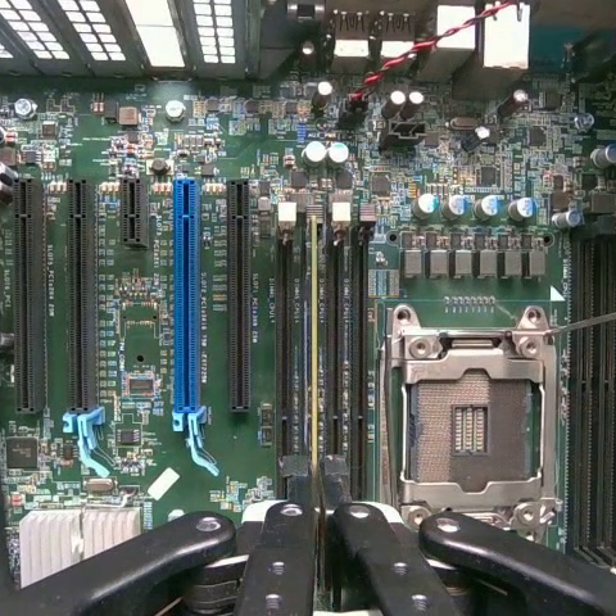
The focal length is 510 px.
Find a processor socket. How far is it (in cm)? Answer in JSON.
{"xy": [472, 416], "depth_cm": 21.0}
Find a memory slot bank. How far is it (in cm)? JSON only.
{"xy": [282, 322], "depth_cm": 20.4}
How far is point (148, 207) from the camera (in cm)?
20.1
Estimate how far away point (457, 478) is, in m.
0.21
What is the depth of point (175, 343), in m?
0.20
